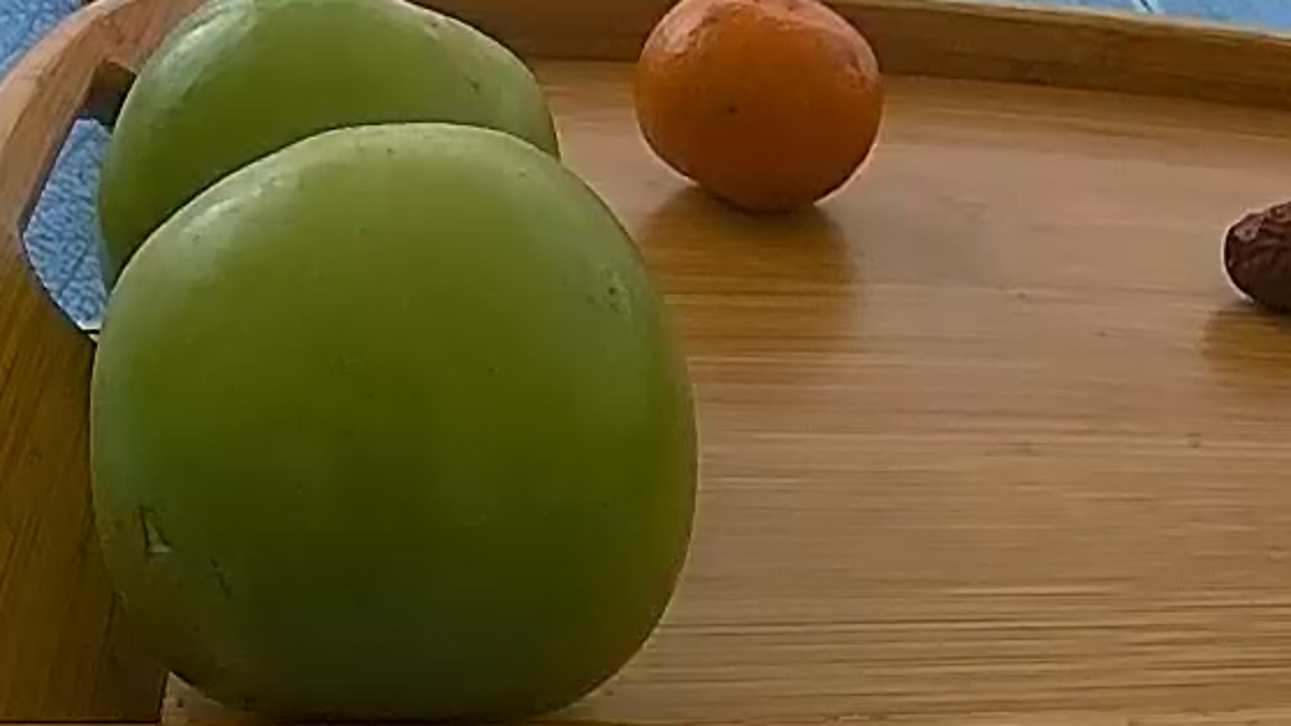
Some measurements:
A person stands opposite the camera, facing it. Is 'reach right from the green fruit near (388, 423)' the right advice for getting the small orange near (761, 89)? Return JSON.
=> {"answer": "no"}
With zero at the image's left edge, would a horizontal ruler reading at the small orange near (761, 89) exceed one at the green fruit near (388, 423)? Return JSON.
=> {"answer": "yes"}
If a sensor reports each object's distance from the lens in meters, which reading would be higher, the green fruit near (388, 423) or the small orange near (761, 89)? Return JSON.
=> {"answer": "the small orange"}
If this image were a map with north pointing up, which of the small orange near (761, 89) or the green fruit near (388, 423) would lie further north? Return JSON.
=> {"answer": "the small orange"}
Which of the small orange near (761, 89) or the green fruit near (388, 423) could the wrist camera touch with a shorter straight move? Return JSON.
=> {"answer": "the green fruit"}
